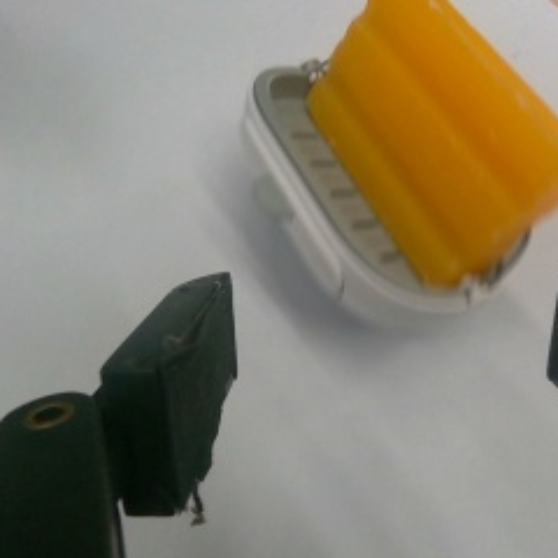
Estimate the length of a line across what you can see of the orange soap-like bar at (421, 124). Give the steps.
Real span ≈ 10.3 cm
Endpoints: (344, 40), (522, 234)
Span in pixels = √((522 - 344)² + (234 - 40)²) = 263 px
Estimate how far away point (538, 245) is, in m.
0.245
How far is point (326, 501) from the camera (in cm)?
19.3
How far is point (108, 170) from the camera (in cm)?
25.1
